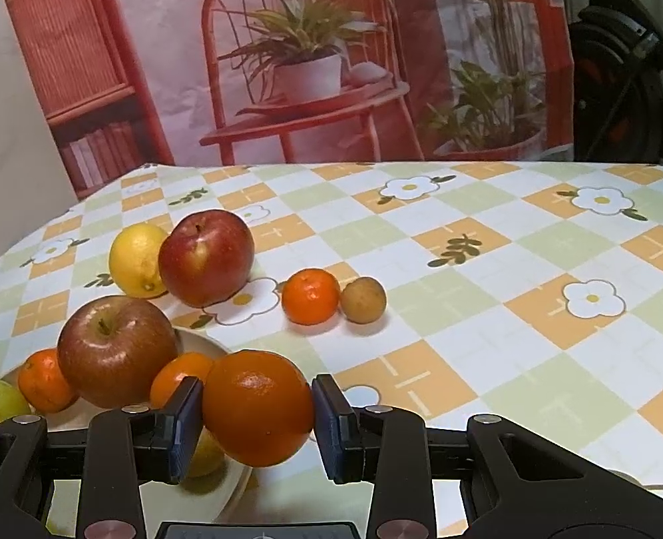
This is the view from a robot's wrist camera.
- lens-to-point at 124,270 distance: 34.4 centimetres
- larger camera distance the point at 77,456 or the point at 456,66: The point at 456,66
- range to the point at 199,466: 20.0 centimetres
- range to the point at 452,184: 45.4 centimetres
